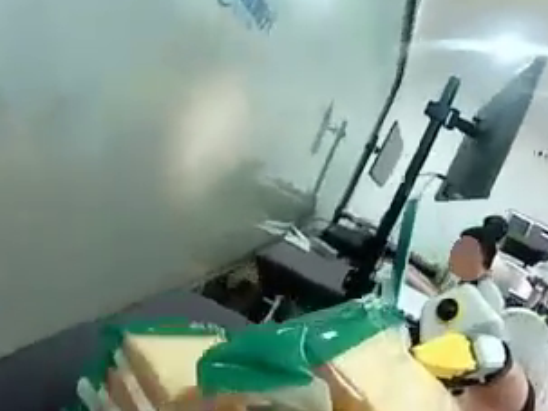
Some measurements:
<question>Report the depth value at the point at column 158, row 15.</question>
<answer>0.400 m</answer>
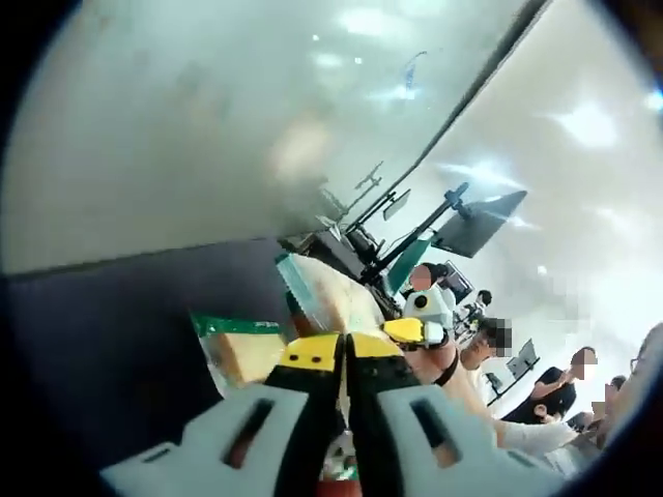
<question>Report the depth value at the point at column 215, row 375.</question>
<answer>0.187 m</answer>
